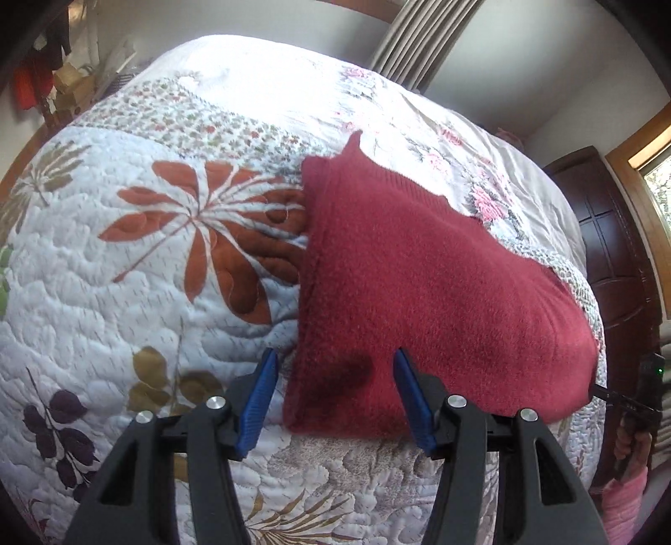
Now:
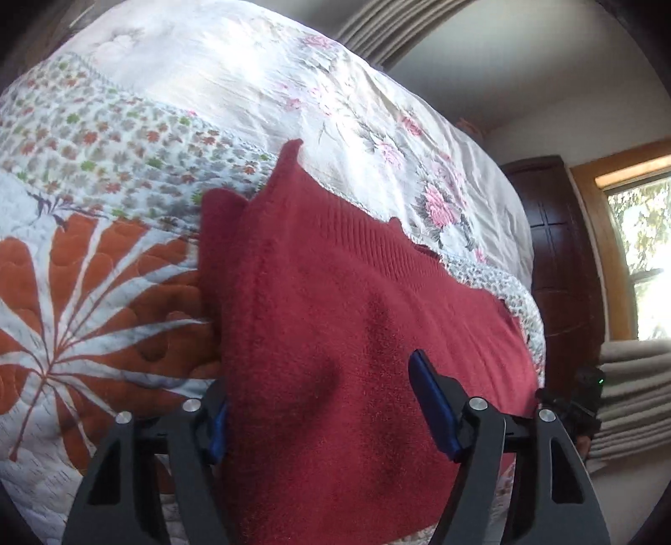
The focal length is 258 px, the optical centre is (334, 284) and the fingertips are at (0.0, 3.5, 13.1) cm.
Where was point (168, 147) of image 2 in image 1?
[266, 142]
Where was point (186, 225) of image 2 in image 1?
[291, 178]
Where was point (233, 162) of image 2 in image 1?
[314, 153]
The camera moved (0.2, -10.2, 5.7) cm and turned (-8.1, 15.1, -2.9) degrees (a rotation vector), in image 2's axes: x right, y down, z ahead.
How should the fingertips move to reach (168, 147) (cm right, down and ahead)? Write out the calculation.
In image 1: (266, 142)
Lens distortion: large, but it mostly cancels out here
With the camera's turn undone = (266, 142) rotated by (8.1, -15.1, 2.9) degrees = (184, 62)
Shift in y = 62 - 147 = -85 px
Pixels from centre = 62 - 284 = -222 px
Depth = (focal length · move down - pixels from centre · move ahead) / shift = (258 · (-10.2) - (-222) · 5.7) / (-85) = (-2631.6 - (-1265.4)) / (-85) = -1366.2 / (-85) = 16.1 cm
Right of the camera ≈ -14.0 cm
Down from the camera ≈ -11.6 cm
From the fingertips = (right, down, depth) - fingertips = (-14.0, -11.6, 16.1) - (0.0, 3.5, 13.1) = (-14.0, -15.1, 3.0) cm
Between the fingers? no
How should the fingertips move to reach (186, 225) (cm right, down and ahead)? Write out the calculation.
In image 1: (291, 178)
Lens distortion: large, but it mostly cancels out here
With the camera's turn undone = (291, 178) rotated by (8.1, -15.1, 2.9) degrees = (217, 116)
Shift in y = 116 - 225 = -109 px
Pixels from centre = 116 - 284 = -168 px
Depth = (focal length · move down - pixels from centre · move ahead) / shift = (258 · (-10.2) - (-168) · 5.7) / (-109) = (-2631.6 - (-957.6)) / (-109) = -1674 / (-109) = 15.4 cm
Right of the camera ≈ -10.3 cm
Down from the camera ≈ -4.1 cm
From the fingertips = (right, down, depth) - fingertips = (-10.3, -4.1, 15.4) - (0.0, 3.5, 13.1) = (-10.3, -7.6, 2.3) cm
Between the fingers? no
